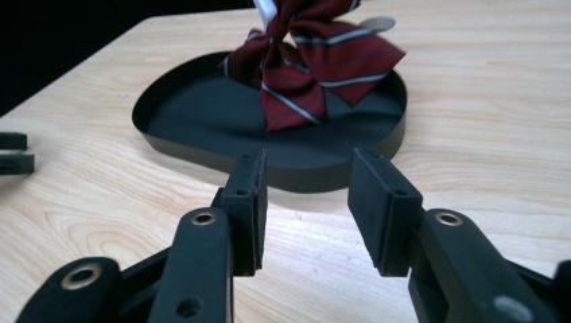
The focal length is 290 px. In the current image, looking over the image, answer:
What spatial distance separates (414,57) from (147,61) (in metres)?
0.420

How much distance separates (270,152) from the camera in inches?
10.44

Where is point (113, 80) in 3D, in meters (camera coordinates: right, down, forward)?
(-0.281, -0.133, 0.477)

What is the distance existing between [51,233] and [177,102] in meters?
0.190

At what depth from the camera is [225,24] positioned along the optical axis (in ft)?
1.707

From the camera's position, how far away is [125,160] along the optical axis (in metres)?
0.315

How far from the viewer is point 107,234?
0.814 ft

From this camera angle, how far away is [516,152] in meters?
0.207

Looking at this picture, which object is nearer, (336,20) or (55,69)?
(336,20)

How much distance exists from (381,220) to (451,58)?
0.290 metres

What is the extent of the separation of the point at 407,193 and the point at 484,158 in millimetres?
178

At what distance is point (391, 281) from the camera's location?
170 millimetres

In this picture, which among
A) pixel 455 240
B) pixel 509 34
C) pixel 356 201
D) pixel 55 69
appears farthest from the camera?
pixel 55 69

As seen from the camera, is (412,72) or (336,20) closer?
(336,20)

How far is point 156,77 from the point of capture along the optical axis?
44.3 cm

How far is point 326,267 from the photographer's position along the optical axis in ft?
0.608

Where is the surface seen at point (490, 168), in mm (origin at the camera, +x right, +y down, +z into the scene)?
(144, 5, 203)
